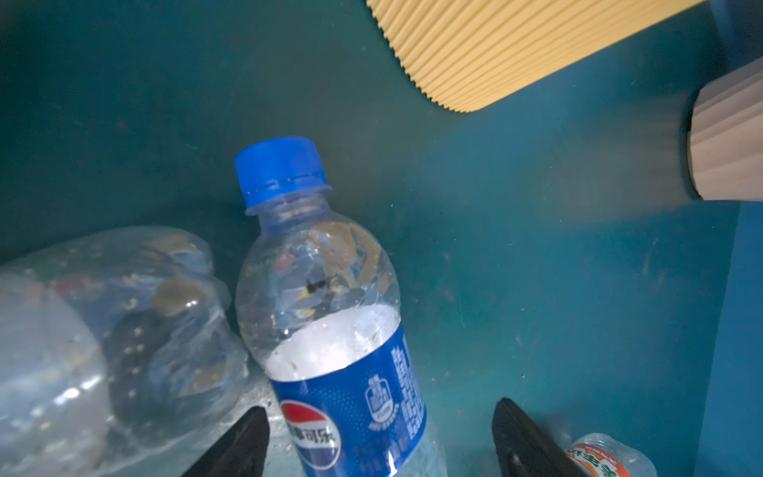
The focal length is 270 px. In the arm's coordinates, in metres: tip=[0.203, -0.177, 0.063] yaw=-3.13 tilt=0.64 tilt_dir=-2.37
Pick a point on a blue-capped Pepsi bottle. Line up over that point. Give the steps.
Blue-capped Pepsi bottle: pixel (319, 290)
Where the gripper would land: (373, 415)
Gap right in the image ~ -0.019 m
Gap up in the image ~ 0.042 m
Image right, in the arm's axes = (cos(yaw), sin(yaw)) = (cos(-3.13), sin(-3.13)) = (-1.000, -0.012)
Image up, in the arm's axes = (-sin(yaw), cos(yaw)) = (0.012, -1.000)
Move = gap right * image right + gap up * image up = -0.019 * (-1.000, -0.012) + 0.042 * (0.012, -1.000) = (0.020, -0.042) m
Target = tip + move = (0.203, -0.177) + (0.020, -0.042) = (0.223, -0.219) m
Distance to move = sqrt(0.020**2 + (-0.042)**2) = 0.047 m
Lined up to begin with (within 0.02 m)? 0.047 >= 0.02, so no
